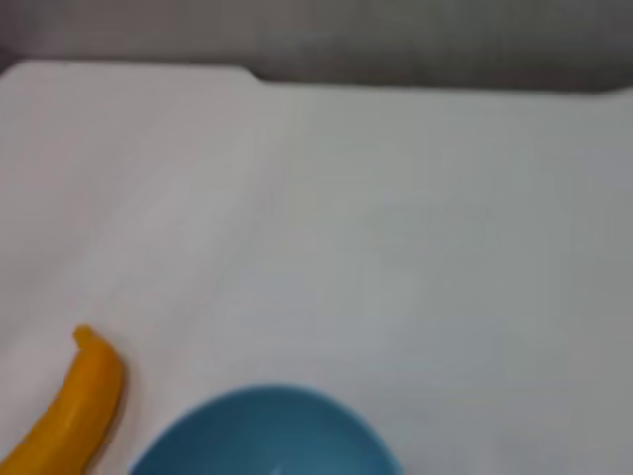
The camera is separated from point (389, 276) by 412 mm.
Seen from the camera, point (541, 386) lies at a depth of 340 mm.
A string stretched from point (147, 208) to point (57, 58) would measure 292 mm.
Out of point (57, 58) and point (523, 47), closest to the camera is point (523, 47).
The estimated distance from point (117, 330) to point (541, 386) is 296 mm.
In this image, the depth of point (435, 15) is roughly 485 mm.
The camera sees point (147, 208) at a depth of 529 mm.
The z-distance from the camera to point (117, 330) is 447 mm.
